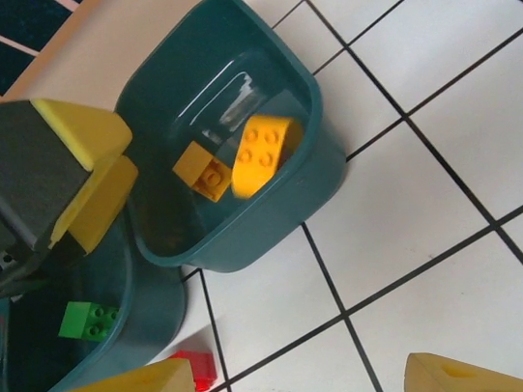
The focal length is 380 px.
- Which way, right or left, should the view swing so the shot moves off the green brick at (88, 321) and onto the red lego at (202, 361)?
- Right.
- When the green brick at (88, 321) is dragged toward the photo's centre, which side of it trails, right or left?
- Left.
